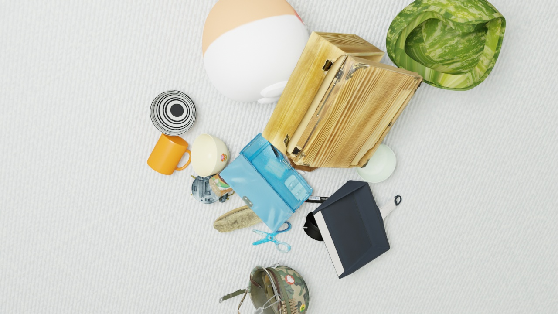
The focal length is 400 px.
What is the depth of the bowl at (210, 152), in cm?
110.8
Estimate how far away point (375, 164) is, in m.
1.109
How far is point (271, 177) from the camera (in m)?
1.086
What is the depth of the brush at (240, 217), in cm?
118.0
